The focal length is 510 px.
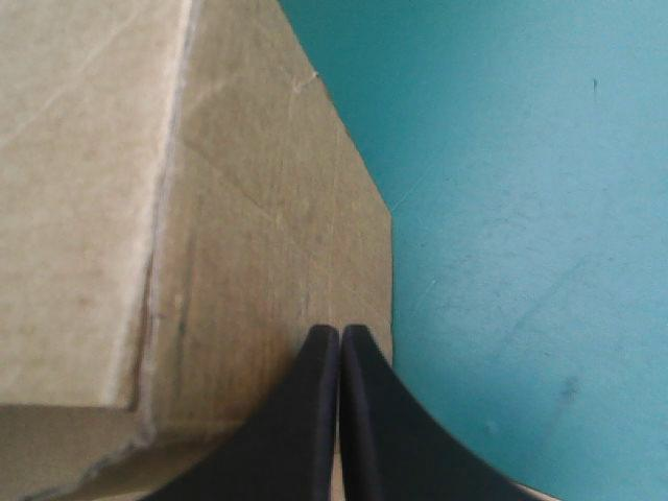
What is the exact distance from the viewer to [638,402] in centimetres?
21.3

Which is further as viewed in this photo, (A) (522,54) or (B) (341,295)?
(A) (522,54)

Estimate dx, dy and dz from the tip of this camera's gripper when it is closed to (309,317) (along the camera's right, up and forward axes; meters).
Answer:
(-0.008, 0.008, 0.014)

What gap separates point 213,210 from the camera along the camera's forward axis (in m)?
0.09

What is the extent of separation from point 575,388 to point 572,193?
0.09 m

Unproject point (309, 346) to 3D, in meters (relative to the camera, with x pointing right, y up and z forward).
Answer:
(-0.005, -0.024, 0.105)

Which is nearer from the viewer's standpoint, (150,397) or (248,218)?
(150,397)

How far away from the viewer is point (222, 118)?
10.0 centimetres

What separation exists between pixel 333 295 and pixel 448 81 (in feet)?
0.54

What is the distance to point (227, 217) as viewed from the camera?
9.8 centimetres

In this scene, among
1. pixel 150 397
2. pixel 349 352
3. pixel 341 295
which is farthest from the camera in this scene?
pixel 341 295

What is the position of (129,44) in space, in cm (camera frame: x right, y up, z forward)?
(-3.6, 3.2, 9.2)

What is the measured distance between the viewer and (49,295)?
81 mm

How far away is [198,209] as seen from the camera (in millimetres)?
89

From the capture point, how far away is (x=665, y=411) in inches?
8.24

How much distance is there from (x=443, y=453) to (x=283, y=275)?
61mm

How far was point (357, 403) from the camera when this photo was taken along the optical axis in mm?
86

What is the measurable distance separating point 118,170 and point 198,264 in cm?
2.0

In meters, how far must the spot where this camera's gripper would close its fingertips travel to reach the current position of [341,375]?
0.02

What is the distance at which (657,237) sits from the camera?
228mm

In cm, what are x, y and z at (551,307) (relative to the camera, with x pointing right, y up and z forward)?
(9.7, -3.6, 23.1)

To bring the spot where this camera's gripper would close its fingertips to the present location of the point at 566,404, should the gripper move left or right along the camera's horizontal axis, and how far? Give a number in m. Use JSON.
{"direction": "right", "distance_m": 0.097}

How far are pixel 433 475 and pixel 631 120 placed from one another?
0.23 metres

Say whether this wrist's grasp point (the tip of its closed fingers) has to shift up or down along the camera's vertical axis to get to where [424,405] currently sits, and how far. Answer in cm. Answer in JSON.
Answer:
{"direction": "down", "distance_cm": 4.9}

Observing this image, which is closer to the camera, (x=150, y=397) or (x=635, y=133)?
(x=150, y=397)

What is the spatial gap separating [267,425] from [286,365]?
0.04 m

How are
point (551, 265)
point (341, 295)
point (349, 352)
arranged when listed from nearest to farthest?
point (349, 352), point (341, 295), point (551, 265)
